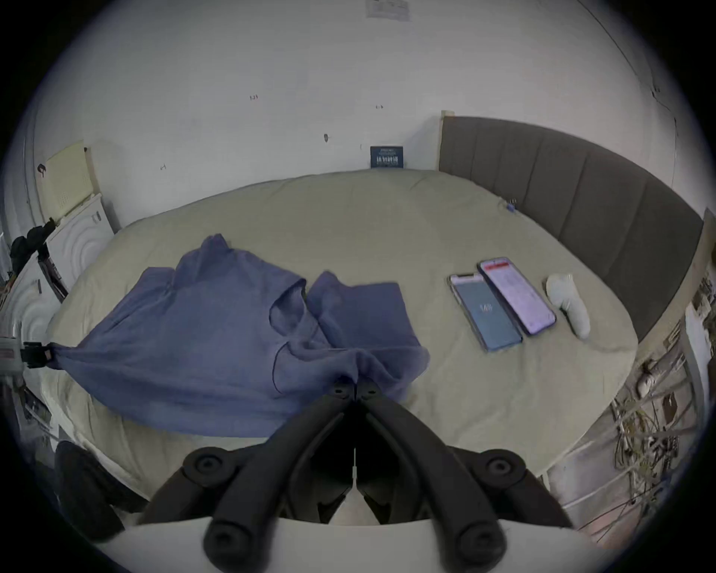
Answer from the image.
the spot at (339, 401) or the spot at (260, 439) in front: spot at (339, 401)
farther target (the spot at (325, 213), the spot at (211, 412)): spot at (325, 213)
the spot at (233, 323) vs the spot at (382, 180) nearer camera: spot at (233, 323)
